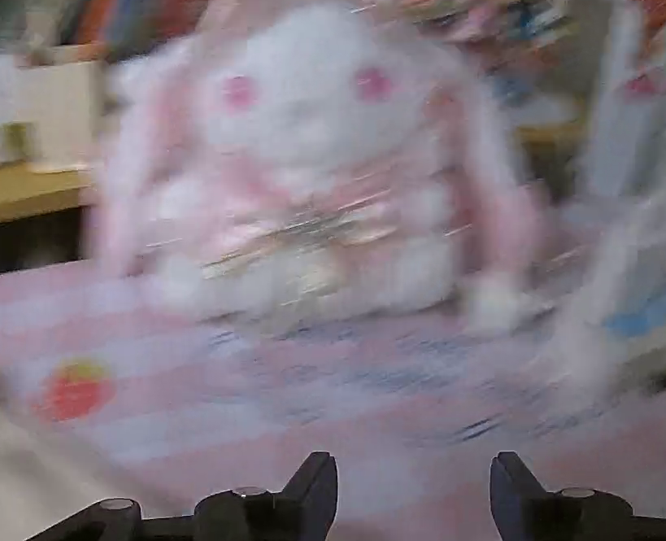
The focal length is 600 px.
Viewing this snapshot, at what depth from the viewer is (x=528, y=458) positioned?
25.4 centimetres

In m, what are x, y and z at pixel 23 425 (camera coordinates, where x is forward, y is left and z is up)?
(0.262, 0.152, -0.071)

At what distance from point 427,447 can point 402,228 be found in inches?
4.08

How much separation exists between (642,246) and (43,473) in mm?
295

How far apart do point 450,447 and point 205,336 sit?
13.8cm

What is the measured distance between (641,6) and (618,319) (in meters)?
0.23

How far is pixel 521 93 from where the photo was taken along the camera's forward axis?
42.0cm

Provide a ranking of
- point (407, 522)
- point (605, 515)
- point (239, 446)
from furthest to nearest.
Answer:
1. point (239, 446)
2. point (407, 522)
3. point (605, 515)

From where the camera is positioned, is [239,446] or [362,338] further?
[362,338]

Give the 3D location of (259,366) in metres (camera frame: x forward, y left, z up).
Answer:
(0.298, 0.037, -0.047)

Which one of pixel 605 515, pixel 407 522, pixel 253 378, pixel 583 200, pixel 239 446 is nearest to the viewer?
pixel 605 515

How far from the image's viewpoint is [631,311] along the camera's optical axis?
0.28 m

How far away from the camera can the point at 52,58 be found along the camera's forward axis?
34.9cm

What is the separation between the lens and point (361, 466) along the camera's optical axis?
0.827ft

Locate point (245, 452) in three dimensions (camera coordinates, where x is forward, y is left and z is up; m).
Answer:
(0.256, 0.039, -0.079)

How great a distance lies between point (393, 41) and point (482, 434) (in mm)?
184

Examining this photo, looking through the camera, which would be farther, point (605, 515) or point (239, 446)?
point (239, 446)

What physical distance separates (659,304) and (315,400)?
0.19 m

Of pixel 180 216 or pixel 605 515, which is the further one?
pixel 180 216

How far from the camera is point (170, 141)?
0.29m

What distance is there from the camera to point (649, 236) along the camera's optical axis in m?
0.26

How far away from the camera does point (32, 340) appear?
307 mm

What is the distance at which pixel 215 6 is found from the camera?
281 mm
